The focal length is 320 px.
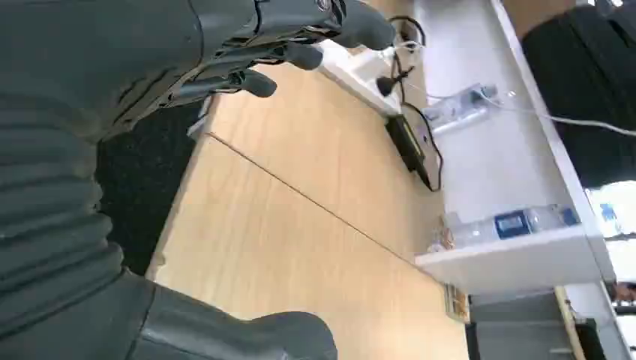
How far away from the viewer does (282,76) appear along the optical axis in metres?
0.471

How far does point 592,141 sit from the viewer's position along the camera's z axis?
0.537 m

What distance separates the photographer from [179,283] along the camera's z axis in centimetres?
26.4
